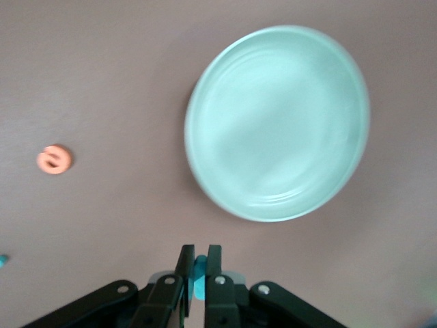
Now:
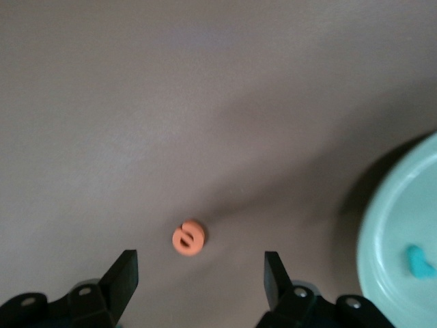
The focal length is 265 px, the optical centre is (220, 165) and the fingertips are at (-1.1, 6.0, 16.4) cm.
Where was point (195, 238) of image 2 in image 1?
[61, 161]
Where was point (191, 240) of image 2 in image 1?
[57, 161]
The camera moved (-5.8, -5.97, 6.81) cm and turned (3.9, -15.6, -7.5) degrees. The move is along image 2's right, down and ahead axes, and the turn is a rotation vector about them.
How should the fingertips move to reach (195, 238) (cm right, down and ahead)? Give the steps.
Same point in image 1: (61, 161)
Lens distortion: small
Corrected for the turn = (61, 161) rotated by (-3.9, 15.6, 7.5) degrees = (148, 165)
Disparity in y = 165 - 238 = -73 px
Pixels from centre = 165 - 165 = 0 px
Depth = (focal length × move down - pixels from centre × move ahead) / disparity = (265 × (-5.97) - 0 × 6.81) / (-73) = (-1582.05 - 0) / (-73) = -1582.05 / (-73) = 21.7 cm
Right of the camera = (x - centre x) × depth / focal length = (195 - 220) × 21.7 / 265 = -2.0 cm
Down from the camera = (y - centre y) × depth / focal length = (238 - 165) × 21.7 / 265 = 6.0 cm
Offset = (right, down, depth) - fingertips = (-2.0, 6.0, 21.7) - (-1.1, 6.0, 16.4) = (-0.9, 0.0, 5.3) cm
Between the fingers? no
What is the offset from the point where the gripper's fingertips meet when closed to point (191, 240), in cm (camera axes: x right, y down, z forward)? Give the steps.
Same point in image 1: (57, 161)
Lens distortion: small
Corrected for the turn = (57, 161) rotated by (-3.9, 15.6, 7.5) degrees = (145, 164)
Disparity in y = 164 - 240 = -76 px
Pixels from centre = 164 - 165 = -1 px
Depth = (focal length × move down - pixels from centre × move ahead) / disparity = (265 × (-5.97) - (-1) × 6.81) / (-76) = (-1582.05 - (-6.81)) / (-76) = -1575.24 / (-76) = 20.7 cm
Right of the camera = (x - centre x) × depth / focal length = (191 - 220) × 20.7 / 265 = -2.3 cm
Down from the camera = (y - centre y) × depth / focal length = (240 - 165) × 20.7 / 265 = 5.9 cm
Offset = (right, down, depth) - fingertips = (-2.3, 5.9, 20.7) - (-1.1, 6.0, 16.4) = (-1.2, -0.1, 4.3) cm
Between the fingers? no
